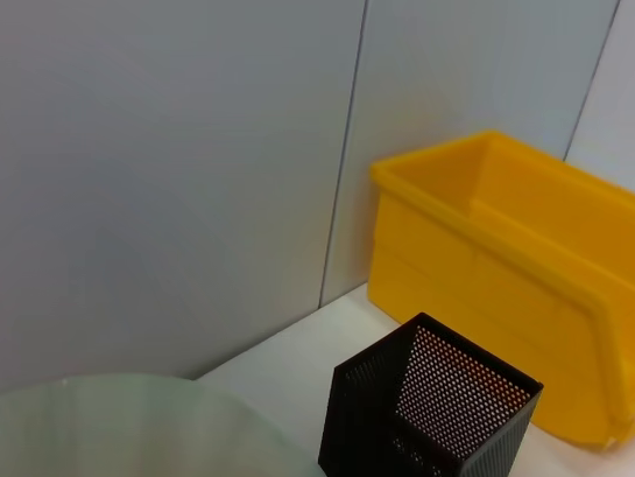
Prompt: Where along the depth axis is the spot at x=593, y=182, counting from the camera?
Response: 52.2 cm

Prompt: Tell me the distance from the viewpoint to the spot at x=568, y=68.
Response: 69.4 cm

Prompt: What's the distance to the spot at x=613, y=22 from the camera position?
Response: 72.3 cm

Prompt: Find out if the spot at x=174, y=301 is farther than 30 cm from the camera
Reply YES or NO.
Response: YES

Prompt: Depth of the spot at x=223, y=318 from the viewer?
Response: 46.3 cm

